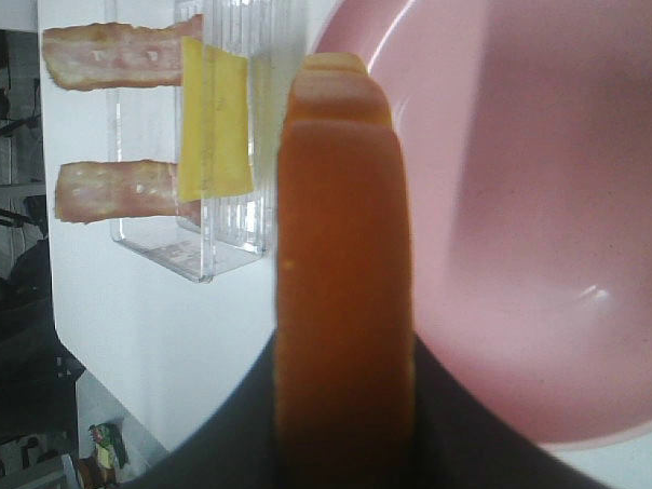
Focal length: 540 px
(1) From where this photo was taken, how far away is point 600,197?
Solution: I'd say 20.0cm.
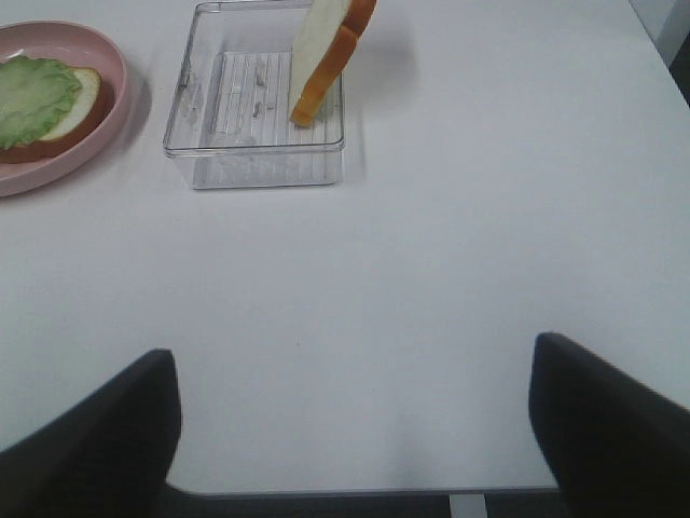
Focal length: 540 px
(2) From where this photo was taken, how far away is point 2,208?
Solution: I'd say 42.7cm.
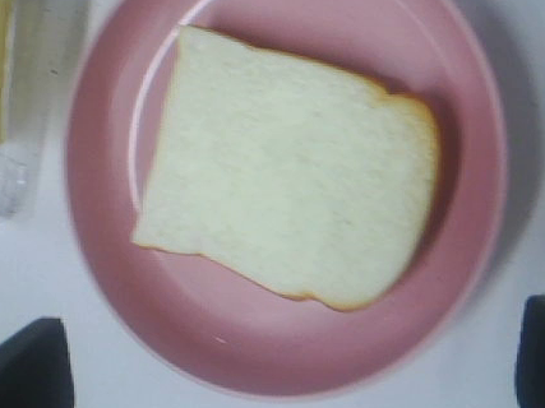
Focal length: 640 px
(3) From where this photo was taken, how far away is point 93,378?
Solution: I'd say 36.4cm.
